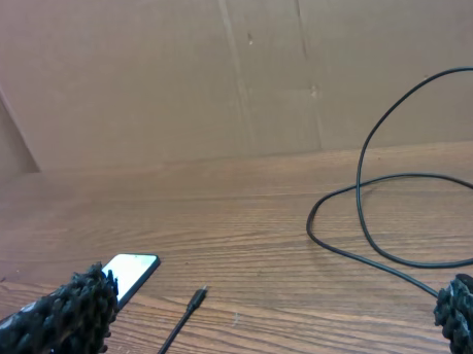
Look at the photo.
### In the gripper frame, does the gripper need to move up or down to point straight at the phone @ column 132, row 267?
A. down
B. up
A

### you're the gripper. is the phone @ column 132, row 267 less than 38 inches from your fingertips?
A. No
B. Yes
B

